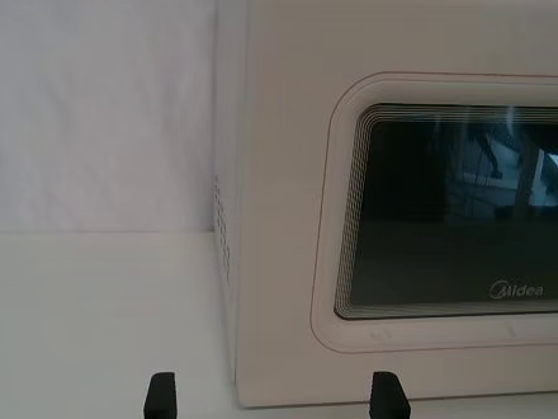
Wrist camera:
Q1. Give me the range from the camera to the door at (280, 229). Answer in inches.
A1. 10.3 inches

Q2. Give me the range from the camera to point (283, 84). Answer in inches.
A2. 9.1 inches

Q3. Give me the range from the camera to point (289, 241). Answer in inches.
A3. 10.5 inches

